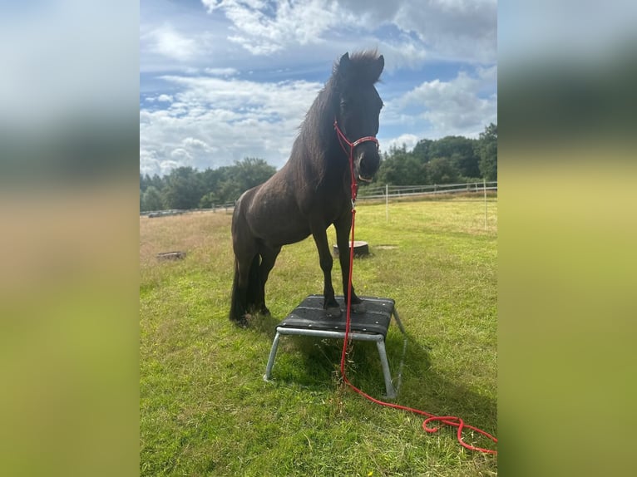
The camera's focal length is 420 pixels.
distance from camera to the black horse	8.4 feet
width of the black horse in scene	1.6 feet
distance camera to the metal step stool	8.1 feet
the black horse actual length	6.2 feet
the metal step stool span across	2.5 feet
